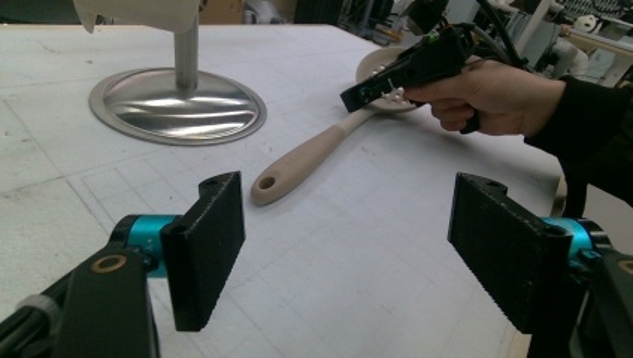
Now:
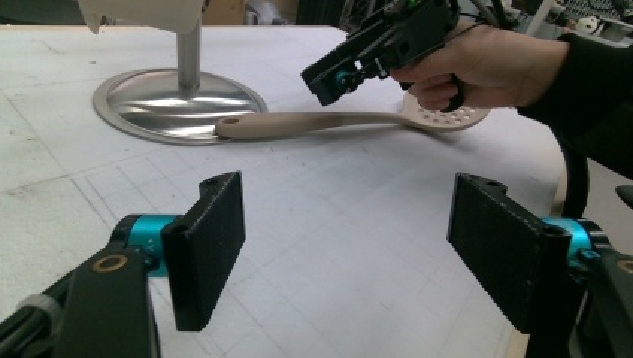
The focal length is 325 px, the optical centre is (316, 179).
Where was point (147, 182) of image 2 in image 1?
[144, 184]
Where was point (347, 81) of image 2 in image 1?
moved
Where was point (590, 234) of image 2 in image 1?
on the gripper
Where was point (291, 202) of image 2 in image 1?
[291, 203]
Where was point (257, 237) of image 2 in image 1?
[256, 239]
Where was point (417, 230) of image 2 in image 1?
[417, 231]
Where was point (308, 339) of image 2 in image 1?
[308, 343]
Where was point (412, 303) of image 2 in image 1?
[413, 305]
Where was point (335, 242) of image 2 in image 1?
[335, 243]
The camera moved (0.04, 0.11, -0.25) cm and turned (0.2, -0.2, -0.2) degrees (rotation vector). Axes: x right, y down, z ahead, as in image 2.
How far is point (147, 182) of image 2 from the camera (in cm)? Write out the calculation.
Match in image 1: (144, 184)
Lens distortion: small
Without the rotation = (144, 184) rotated by (-0.2, 0.2, 0.2) degrees = (145, 185)
Disparity in y = 185 − 182 = 3 px, too small to triangulate
Estimated depth ≈ 20.9 cm
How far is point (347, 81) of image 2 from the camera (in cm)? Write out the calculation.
Match in image 1: it moved, so can't triangulate
Estimated depth ≈ 26.6 cm
